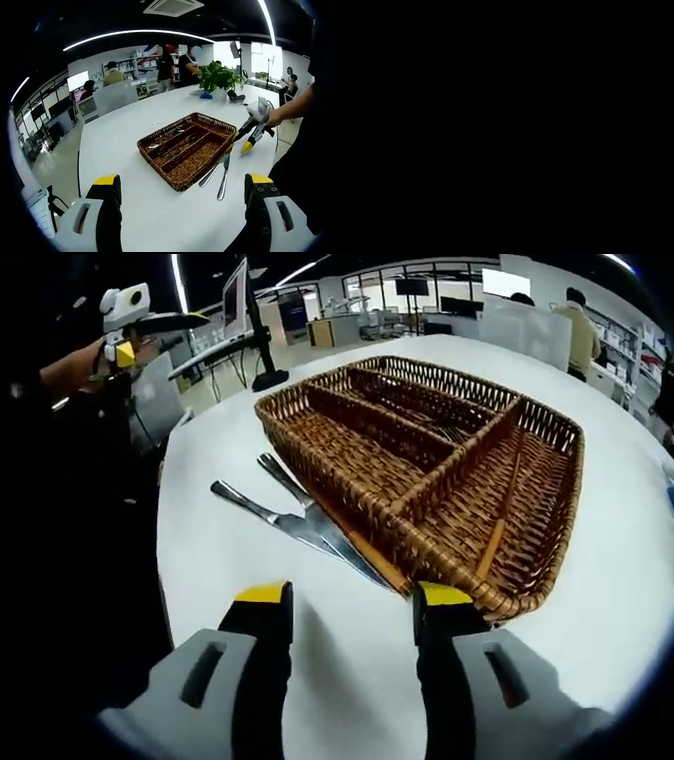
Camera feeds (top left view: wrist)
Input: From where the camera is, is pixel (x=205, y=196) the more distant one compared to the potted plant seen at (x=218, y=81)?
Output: no
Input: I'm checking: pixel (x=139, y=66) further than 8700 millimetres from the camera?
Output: no
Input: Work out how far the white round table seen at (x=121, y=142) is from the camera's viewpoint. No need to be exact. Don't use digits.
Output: four hundred eighty-nine millimetres
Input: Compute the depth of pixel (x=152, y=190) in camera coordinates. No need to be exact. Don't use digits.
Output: two hundred seventy-nine millimetres
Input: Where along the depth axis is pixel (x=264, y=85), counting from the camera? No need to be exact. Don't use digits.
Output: two thousand two hundred sixty-eight millimetres
